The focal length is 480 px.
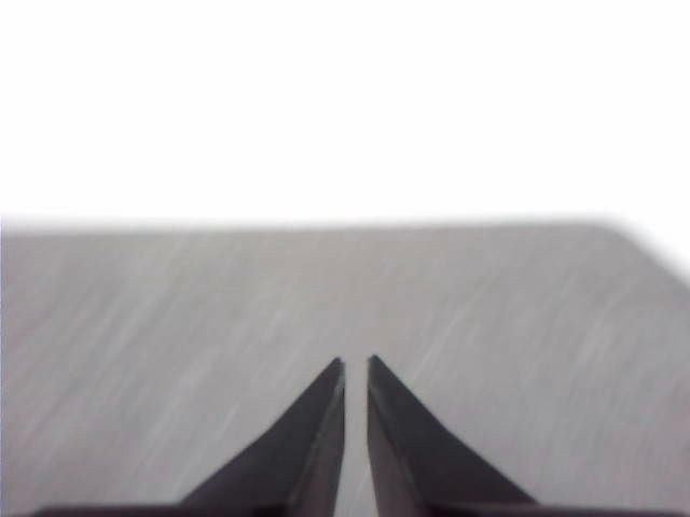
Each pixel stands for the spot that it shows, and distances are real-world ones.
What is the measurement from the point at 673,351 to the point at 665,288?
14.9 cm

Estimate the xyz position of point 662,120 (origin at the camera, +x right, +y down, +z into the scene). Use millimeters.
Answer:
(453, -201, 716)

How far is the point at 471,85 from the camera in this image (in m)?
0.687

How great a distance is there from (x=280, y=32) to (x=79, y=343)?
0.454 m

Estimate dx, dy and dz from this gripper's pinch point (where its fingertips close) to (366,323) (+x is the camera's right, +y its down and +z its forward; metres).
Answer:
(0.013, 0.048, 0.442)

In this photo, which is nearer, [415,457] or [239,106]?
[415,457]

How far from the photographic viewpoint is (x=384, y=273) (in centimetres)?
66.9

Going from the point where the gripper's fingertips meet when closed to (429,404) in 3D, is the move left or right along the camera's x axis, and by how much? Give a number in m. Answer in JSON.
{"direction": "right", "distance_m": 0.070}

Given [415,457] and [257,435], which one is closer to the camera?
[415,457]

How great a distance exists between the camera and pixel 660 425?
1.449 feet

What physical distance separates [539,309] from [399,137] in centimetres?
31.8

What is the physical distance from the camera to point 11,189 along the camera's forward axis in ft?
2.433

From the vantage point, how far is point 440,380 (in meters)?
0.486

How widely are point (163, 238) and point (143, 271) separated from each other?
0.315ft

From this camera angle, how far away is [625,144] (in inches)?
28.96

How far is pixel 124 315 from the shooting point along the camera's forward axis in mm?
567

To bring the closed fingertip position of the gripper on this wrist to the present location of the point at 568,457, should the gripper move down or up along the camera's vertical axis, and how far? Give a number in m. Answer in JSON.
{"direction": "down", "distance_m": 0.139}

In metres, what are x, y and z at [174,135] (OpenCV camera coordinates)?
(-0.262, -0.178, 0.712)

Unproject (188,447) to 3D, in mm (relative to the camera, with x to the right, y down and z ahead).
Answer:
(-138, 160, 409)

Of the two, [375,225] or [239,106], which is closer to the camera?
[239,106]

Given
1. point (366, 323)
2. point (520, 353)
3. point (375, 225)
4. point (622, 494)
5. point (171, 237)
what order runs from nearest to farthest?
1. point (622, 494)
2. point (520, 353)
3. point (366, 323)
4. point (171, 237)
5. point (375, 225)

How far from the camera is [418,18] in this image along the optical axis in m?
0.641

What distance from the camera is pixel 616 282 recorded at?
0.661 metres

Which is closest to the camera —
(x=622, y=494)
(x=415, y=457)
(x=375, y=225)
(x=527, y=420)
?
(x=415, y=457)

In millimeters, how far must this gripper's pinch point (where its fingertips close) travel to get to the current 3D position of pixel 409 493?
51

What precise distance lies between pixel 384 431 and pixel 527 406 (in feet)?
1.362

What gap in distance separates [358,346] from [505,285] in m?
0.237
